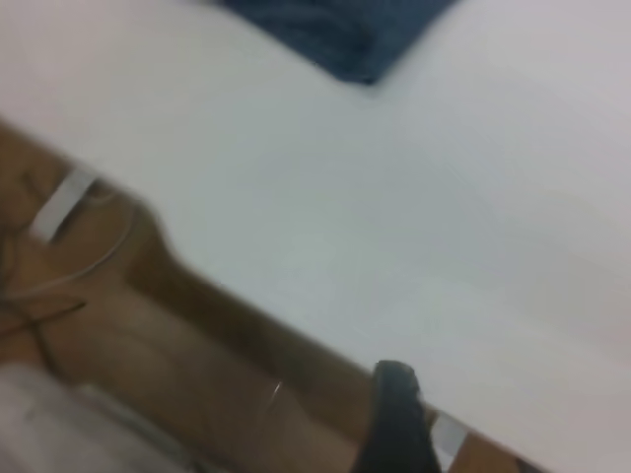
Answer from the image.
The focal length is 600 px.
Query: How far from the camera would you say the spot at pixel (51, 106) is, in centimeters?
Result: approx. 46.2 centimeters
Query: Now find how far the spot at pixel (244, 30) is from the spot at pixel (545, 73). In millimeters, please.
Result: approx. 227 millimeters
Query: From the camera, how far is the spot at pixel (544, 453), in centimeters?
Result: approx. 36.5 centimeters
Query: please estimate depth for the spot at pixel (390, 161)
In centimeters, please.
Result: approx. 42.6 centimeters
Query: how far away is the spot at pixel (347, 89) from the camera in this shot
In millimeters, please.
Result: approx. 446 millimeters
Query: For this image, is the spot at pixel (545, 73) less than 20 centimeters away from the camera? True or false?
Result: false
